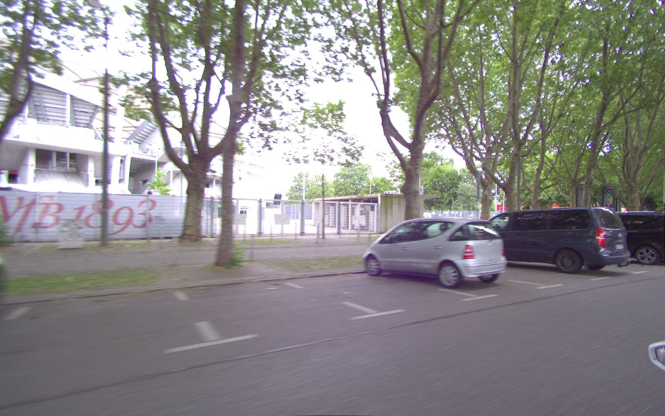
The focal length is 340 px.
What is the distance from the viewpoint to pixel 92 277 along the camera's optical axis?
8.46 meters

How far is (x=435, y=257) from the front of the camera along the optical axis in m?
7.85

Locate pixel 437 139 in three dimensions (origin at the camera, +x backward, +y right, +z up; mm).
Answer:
(-27549, 8318, 5504)

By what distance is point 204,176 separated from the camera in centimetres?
1681

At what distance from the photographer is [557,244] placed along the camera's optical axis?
1047 cm

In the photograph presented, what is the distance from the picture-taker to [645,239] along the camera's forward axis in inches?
488

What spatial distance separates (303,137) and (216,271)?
1383 cm

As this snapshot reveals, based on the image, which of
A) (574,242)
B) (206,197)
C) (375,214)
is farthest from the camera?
(375,214)

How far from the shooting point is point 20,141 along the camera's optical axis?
46.4 meters

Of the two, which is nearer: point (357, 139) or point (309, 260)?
point (309, 260)

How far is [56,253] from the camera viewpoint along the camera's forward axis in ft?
38.9

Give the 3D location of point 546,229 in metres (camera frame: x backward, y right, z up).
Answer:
(-10.56, 6.54, -0.56)

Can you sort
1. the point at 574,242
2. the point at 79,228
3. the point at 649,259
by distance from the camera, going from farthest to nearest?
the point at 79,228, the point at 649,259, the point at 574,242

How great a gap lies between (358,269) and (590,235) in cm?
660

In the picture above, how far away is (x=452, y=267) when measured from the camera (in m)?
7.53

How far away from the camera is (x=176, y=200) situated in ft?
69.2

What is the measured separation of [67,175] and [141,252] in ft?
178

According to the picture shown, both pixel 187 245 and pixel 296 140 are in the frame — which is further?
pixel 296 140

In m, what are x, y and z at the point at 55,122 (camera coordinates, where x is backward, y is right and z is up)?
(-57.59, -47.23, 14.30)

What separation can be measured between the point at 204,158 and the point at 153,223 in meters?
6.84

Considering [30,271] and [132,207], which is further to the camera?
[132,207]

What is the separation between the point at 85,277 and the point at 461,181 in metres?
72.5

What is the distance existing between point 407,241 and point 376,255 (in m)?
1.23
